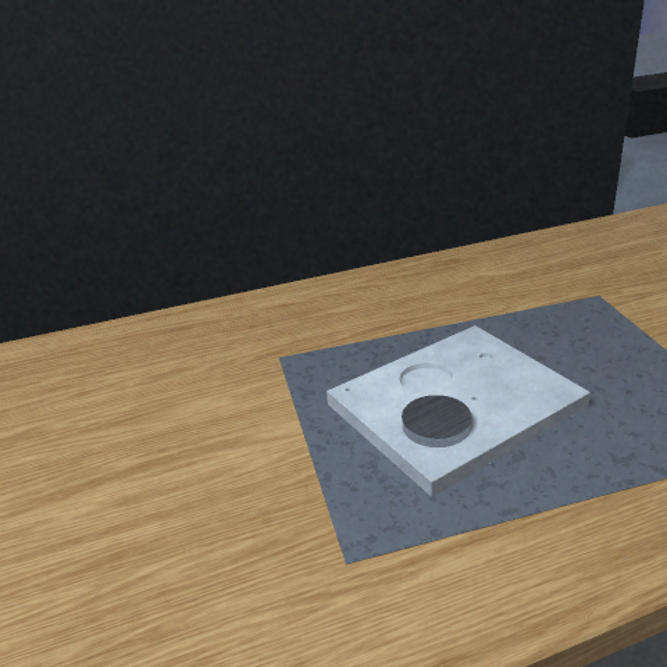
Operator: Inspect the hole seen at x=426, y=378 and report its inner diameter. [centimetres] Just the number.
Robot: 5
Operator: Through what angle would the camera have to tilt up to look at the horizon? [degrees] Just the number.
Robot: 31
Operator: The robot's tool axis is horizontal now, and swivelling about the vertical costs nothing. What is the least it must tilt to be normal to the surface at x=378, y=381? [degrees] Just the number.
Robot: 90
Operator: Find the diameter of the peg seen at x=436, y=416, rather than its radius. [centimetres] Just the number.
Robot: 5
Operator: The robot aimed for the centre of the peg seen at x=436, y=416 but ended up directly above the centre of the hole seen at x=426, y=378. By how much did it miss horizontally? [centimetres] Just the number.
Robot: 6
